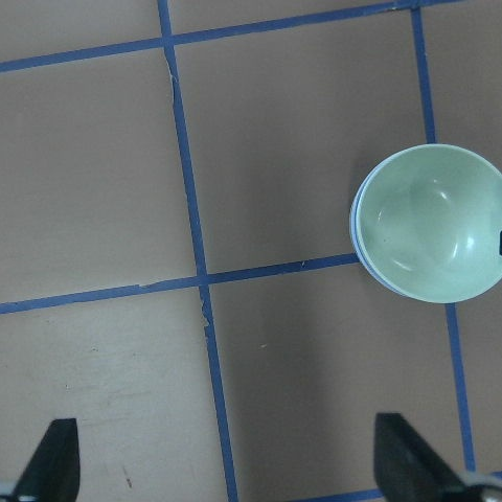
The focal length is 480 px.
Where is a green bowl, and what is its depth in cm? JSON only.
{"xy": [432, 209], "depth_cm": 46.5}
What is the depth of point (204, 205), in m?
0.48
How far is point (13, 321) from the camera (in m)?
0.48
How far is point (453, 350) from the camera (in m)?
0.48
